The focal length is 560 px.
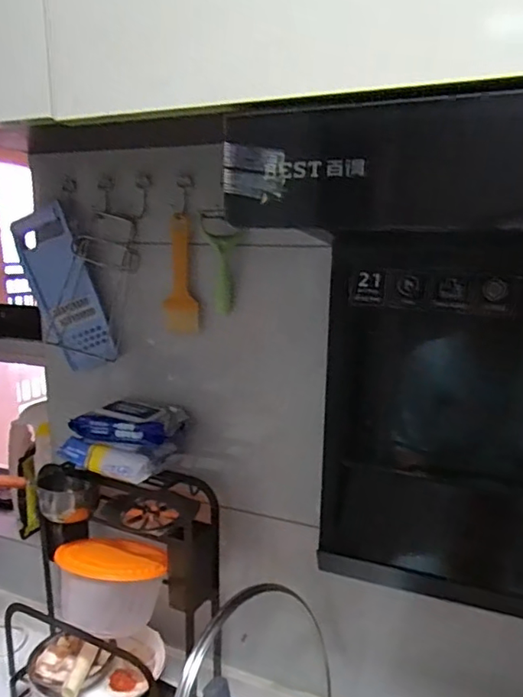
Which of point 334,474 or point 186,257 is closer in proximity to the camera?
point 334,474

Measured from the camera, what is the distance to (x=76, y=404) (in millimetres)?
970

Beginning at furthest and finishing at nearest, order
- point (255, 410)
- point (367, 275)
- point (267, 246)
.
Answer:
point (255, 410) → point (267, 246) → point (367, 275)

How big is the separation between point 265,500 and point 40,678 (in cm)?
43.0

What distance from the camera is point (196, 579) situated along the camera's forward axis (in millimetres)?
796

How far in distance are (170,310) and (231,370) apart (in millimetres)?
135

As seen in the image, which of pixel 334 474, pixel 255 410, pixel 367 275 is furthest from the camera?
pixel 255 410

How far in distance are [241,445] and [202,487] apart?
0.10 m

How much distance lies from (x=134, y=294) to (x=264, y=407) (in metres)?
0.27

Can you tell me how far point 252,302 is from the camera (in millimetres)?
835

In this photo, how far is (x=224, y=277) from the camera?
80.7 cm

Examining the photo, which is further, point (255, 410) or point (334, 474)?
point (255, 410)

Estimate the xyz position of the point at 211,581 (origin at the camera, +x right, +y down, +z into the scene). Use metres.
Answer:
(-0.075, 0.349, 0.822)

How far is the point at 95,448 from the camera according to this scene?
81.0cm

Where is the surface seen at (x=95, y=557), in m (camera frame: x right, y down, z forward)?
(-0.250, 0.316, 0.831)

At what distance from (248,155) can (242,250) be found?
0.41 meters

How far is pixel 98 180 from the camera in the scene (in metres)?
0.88

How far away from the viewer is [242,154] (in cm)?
39.2

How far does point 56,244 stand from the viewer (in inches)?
35.08

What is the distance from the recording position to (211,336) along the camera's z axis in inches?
33.30

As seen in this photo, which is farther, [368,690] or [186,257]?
[368,690]

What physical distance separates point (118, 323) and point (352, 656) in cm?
75.2

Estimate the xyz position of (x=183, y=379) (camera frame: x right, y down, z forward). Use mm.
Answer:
(-124, 49, 883)
